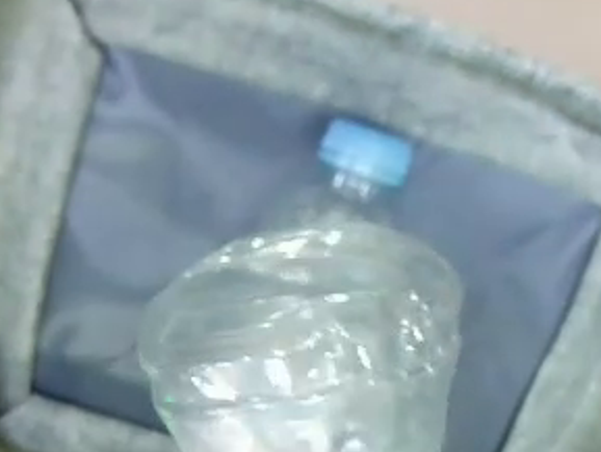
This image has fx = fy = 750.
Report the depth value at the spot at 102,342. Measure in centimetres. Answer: Close to 31.5 centimetres.
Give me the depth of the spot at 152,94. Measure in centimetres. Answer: Looks like 29.4 centimetres.
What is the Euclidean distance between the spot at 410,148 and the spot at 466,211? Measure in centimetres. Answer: Somewhere around 3.4 centimetres.
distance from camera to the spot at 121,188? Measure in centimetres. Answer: 30.2 centimetres or so.
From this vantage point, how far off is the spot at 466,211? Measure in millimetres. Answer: Depth: 300 millimetres.
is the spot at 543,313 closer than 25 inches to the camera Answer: Yes.
